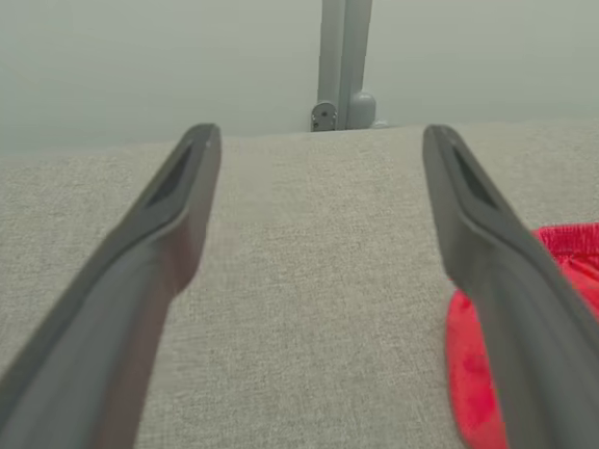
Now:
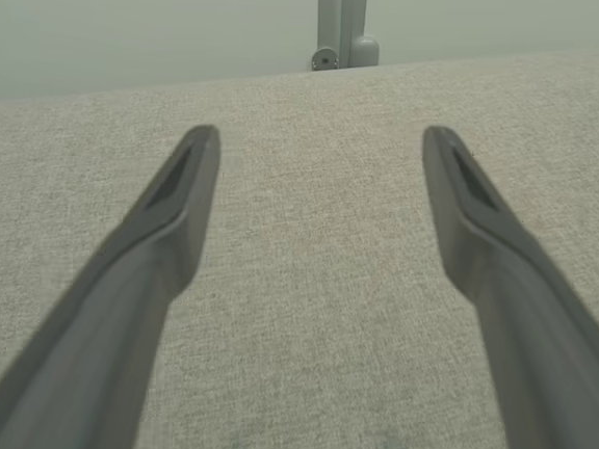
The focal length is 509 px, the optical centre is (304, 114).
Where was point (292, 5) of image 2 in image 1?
[295, 61]
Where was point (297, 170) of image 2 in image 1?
[292, 234]
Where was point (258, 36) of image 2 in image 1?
[261, 89]
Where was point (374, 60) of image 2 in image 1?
[371, 117]
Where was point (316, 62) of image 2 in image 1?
[316, 116]
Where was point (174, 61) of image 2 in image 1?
[180, 109]
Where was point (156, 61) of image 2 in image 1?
[164, 109]
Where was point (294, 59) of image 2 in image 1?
[295, 111]
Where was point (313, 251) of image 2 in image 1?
[303, 312]
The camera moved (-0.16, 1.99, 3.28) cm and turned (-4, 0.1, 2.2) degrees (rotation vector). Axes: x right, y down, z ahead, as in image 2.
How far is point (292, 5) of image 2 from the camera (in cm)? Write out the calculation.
Same point in image 1: (295, 61)
Lens distortion: small
Without the rotation = (295, 61) rotated by (4, -0.1, -2.2) degrees = (291, 25)
Parallax in y = 25 − 5 = 20 px
Pixels from centre = 25 − 114 = -89 px
Depth = (focal length × move down − pixels from centre × move ahead) / parallax = (509 × 1.99 − (-89) × 3.28) / 20 = (1012.91 − (-291.92)) / 20 = 1304.83 / 20 = 65.2 cm
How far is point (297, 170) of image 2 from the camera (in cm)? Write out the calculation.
Same point in image 1: (292, 234)
Lens distortion: small
Without the rotation = (292, 234) rotated by (4, -0.1, -2.2) degrees = (295, 197)
Parallax in y = 197 − 170 = 27 px
Pixels from centre = 197 − 114 = 83 px
Depth = (focal length × move down − pixels from centre × move ahead) / parallax = (509 × 1.99 − 83 × 3.28) / 27 = (1012.91 − 272.24) / 27 = 740.67 / 27 = 27.4 cm
